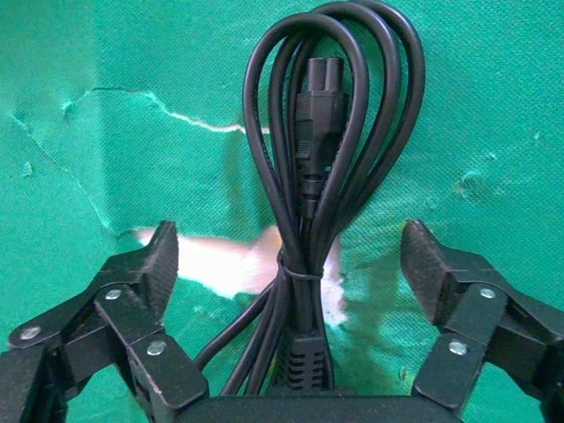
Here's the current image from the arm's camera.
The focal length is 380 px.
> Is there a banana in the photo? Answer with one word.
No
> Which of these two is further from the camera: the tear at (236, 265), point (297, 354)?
tear at (236, 265)
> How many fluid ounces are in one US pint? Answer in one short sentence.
One US pint contains 16 US fluid ounces.
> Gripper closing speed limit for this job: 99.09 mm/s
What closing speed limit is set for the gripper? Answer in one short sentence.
The gripper's closing speed limit is 99.09 mm/s.
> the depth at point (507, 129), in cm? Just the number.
16.0
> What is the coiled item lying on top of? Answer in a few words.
A torn green covering
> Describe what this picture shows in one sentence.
A bundled black power cord lies on a worn, torn green surface between the two black jaws of a gripper.
